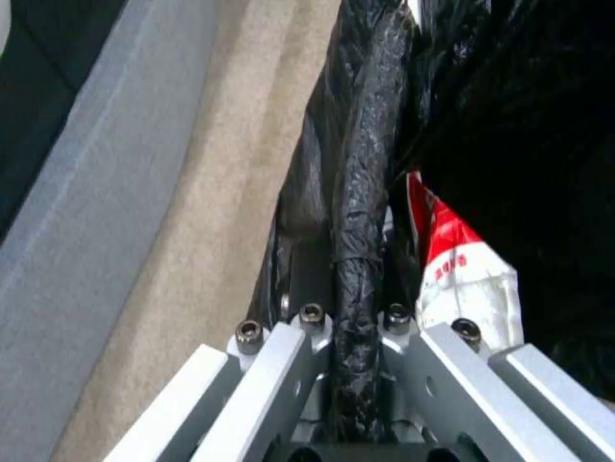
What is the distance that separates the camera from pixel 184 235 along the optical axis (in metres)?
0.520

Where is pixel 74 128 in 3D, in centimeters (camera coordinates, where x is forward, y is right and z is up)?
(36.7, -27.7, 9.4)

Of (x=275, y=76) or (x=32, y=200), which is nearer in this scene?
(x=32, y=200)

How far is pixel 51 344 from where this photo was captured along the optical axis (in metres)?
0.374

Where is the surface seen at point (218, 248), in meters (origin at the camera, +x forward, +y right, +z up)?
(0.505, -0.147, -0.017)

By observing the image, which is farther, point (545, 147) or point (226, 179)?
point (226, 179)

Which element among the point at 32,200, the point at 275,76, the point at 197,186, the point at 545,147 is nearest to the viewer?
the point at 545,147

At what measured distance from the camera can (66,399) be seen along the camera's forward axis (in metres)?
0.417

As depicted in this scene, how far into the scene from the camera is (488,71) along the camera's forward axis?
0.534 feet

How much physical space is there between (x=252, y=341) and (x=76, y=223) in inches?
15.00

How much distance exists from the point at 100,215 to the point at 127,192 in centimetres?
4.8

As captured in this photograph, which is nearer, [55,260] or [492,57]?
[492,57]

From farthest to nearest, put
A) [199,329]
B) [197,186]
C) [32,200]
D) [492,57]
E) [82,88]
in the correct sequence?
[197,186] > [199,329] > [82,88] > [32,200] > [492,57]

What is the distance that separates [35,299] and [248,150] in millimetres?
341

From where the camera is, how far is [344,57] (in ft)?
0.434

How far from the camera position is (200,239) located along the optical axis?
51.5 centimetres

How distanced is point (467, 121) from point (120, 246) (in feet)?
1.483

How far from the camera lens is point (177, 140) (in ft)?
1.742

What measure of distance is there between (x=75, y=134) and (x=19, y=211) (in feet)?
0.281

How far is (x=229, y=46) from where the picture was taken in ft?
2.202

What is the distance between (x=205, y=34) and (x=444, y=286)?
0.579 metres

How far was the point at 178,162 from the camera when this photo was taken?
0.542 m

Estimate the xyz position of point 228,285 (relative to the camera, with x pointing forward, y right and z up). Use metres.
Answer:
(0.481, -0.124, -0.059)
